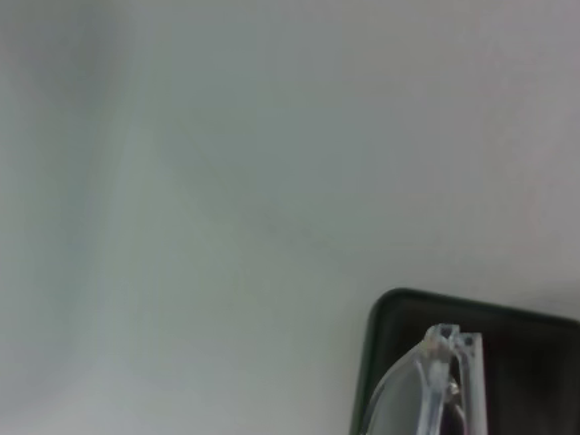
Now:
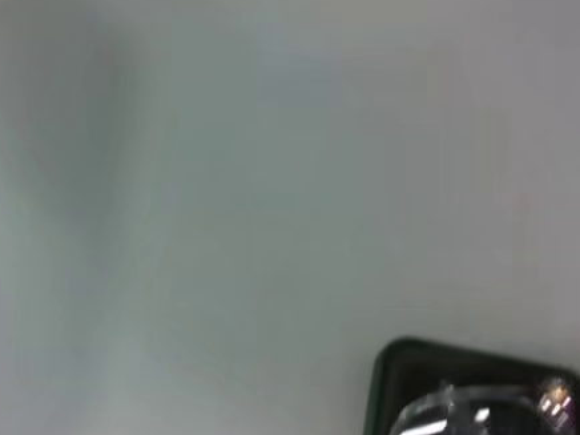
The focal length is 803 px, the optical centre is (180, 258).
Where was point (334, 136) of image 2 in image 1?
[320, 78]
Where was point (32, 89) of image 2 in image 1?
[4, 34]
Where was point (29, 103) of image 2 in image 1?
[1, 48]
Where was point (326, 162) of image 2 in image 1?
[311, 107]
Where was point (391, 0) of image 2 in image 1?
out of view
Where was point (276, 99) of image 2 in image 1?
[259, 39]
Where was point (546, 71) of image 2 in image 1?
[547, 4]
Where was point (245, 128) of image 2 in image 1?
[226, 71]
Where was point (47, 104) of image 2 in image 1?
[19, 49]
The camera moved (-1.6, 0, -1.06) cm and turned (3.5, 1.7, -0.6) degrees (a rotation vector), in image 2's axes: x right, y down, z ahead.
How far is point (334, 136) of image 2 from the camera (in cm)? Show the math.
In image 1: (320, 78)
Lens distortion: small
Without the rotation = (320, 78) rotated by (-3.5, -1.7, 0.6) degrees = (296, 131)
Disparity in x = 296 - 334 = -38 px
Pixels from centre = 296 - 180 = 116 px
Depth = (focal length × move right - pixels from centre × move ahead) / disparity = (803 × (-1.6) - 116 × (-1.06)) / (-38) = (-1284.8 - (-122.96)) / (-38) = -1161.84 / (-38) = 30.6 cm
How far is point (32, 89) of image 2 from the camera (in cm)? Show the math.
In image 1: (4, 34)
Lens distortion: small
Without the rotation = (4, 34) rotated by (-3.5, -1.7, 0.6) degrees = (-16, 83)
Disparity in x = -16 - 32 = -48 px
Pixels from centre = -16 - 180 = -196 px
Depth = (focal length × move right - pixels from centre × move ahead) / disparity = (803 × (-1.6) - (-196) × (-1.06)) / (-48) = (-1284.8 - 207.76) / (-48) = -1492.56 / (-48) = 31.1 cm
